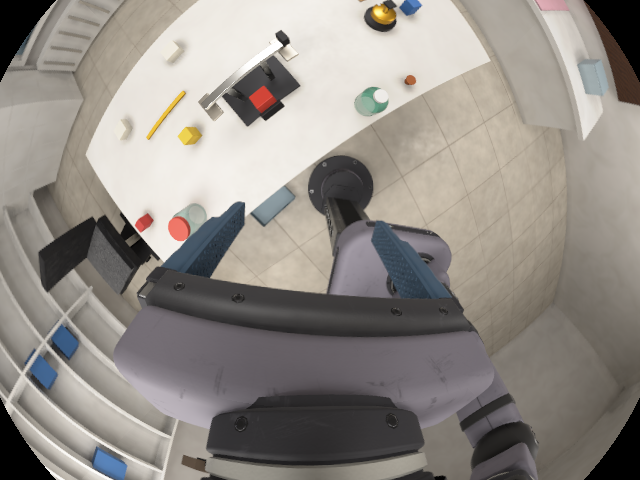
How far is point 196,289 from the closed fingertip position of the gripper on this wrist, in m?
0.148

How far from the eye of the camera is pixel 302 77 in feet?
1.982

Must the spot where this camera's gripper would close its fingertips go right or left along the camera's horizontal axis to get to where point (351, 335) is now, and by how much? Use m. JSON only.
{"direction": "right", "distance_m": 0.019}

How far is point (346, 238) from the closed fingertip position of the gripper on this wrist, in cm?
23.3

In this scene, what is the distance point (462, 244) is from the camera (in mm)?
1822

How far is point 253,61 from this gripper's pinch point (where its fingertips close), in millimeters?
518

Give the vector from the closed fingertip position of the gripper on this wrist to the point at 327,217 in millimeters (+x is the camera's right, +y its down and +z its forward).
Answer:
(53, -114, 1047)

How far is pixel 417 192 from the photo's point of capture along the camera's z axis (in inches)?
62.32

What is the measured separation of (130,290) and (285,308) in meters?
3.111

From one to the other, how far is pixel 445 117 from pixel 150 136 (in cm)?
190.8

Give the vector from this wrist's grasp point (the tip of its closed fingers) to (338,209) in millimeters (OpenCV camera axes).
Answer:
(113, -153, 987)

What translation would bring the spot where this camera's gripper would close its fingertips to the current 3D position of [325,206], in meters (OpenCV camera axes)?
(0.046, -0.207, 1.221)

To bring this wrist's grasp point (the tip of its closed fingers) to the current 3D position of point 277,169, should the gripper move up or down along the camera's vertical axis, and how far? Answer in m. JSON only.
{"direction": "up", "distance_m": 0.242}

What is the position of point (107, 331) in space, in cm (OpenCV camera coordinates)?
(-248.5, 107.0, 146.1)

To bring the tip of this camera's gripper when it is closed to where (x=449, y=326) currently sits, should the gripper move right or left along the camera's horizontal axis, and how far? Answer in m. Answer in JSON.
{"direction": "right", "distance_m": 0.061}

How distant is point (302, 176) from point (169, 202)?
0.950m

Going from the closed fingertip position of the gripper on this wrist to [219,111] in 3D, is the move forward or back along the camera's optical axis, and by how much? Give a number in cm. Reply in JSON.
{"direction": "forward", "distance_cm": 28.5}

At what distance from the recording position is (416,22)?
477mm

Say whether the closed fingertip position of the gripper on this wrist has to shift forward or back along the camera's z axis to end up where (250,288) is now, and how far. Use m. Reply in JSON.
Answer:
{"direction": "back", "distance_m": 0.132}

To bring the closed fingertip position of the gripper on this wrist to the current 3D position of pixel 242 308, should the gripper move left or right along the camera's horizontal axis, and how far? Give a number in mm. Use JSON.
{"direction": "left", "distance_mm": 16}
